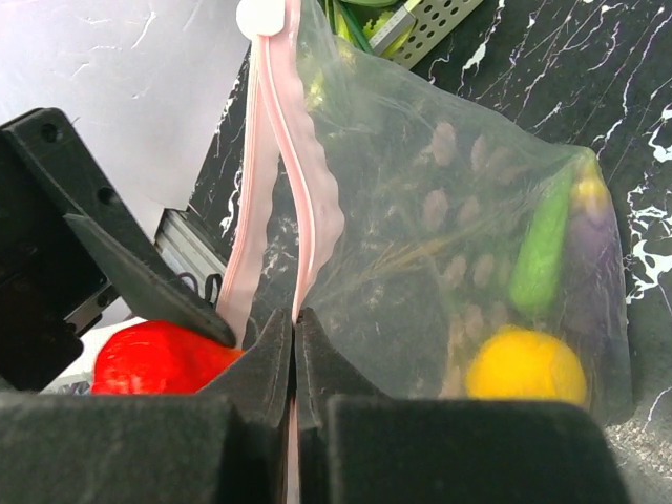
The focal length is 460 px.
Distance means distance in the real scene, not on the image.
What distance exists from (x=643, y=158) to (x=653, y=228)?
0.182 ft

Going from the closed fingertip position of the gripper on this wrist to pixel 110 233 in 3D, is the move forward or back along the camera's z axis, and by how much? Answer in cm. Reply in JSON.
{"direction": "forward", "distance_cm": 2.5}

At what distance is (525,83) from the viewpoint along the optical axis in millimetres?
429

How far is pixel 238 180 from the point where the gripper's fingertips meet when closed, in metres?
0.574

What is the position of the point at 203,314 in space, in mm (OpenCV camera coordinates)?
(-51, 24, 170)

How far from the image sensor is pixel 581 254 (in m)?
0.345

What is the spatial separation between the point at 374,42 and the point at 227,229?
371mm

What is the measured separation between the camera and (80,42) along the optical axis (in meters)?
0.588

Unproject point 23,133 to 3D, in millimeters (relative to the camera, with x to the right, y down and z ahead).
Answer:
(-118, -45, 163)

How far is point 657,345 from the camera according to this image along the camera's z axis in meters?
0.349

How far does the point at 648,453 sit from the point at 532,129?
27.1cm

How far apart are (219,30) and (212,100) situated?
0.108 meters

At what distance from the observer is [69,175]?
171 mm

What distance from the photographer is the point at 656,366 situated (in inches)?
13.69

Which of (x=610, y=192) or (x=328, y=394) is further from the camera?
(x=610, y=192)

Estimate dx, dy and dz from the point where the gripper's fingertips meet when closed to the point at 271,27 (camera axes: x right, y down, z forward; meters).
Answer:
(-0.006, -0.089, -0.010)

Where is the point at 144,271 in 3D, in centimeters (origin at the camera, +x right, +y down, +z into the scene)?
(-7.4, 0.8, 17.1)

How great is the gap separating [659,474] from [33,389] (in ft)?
1.332

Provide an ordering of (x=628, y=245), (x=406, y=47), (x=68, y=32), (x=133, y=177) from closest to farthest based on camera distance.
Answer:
(x=628, y=245)
(x=406, y=47)
(x=68, y=32)
(x=133, y=177)

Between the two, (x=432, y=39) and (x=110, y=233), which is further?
(x=432, y=39)

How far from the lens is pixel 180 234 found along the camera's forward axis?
30.84 inches

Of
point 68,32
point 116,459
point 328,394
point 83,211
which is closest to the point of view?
point 116,459

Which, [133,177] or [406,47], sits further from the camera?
[133,177]

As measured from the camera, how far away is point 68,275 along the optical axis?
0.195 meters

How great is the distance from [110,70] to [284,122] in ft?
2.022

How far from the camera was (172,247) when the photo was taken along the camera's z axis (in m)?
0.796

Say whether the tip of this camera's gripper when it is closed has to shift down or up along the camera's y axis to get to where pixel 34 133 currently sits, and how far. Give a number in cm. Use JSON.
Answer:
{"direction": "up", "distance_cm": 6.6}
